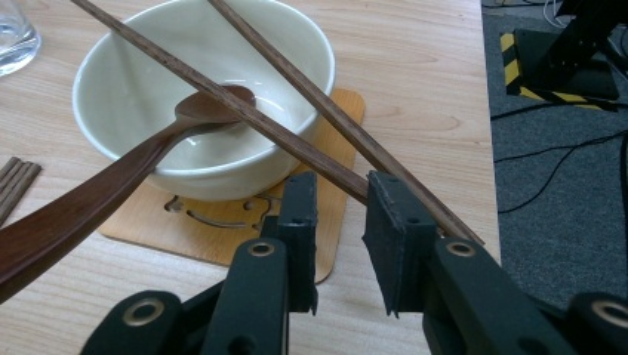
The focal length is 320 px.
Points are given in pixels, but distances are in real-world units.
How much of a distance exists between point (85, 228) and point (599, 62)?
4.975ft

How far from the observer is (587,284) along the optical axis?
0.76 meters

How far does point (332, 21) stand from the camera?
281mm

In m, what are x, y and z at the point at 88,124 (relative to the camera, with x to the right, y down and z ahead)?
(-0.094, -0.022, 0.134)

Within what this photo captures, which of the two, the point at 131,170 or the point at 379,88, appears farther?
the point at 379,88

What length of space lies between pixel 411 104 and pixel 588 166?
1011mm

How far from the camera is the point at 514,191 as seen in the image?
0.89m

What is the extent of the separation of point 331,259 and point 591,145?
1162 millimetres

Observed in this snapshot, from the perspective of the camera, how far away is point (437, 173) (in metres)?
0.20

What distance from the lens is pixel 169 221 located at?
0.18 m

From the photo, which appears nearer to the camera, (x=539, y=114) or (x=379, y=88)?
(x=379, y=88)

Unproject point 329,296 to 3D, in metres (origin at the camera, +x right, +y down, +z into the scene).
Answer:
(0.009, 0.061, 0.164)

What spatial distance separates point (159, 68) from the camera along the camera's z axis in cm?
18.6

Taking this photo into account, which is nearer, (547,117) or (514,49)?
(547,117)

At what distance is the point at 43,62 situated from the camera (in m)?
0.25

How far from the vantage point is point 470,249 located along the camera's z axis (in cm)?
7.0

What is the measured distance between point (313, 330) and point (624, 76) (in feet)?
4.88

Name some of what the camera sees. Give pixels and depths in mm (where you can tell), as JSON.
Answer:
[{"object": "white bowl", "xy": [221, 173], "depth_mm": 124}, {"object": "brown spoon", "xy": [88, 200], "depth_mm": 92}, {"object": "orange coaster", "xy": [338, 139]}]
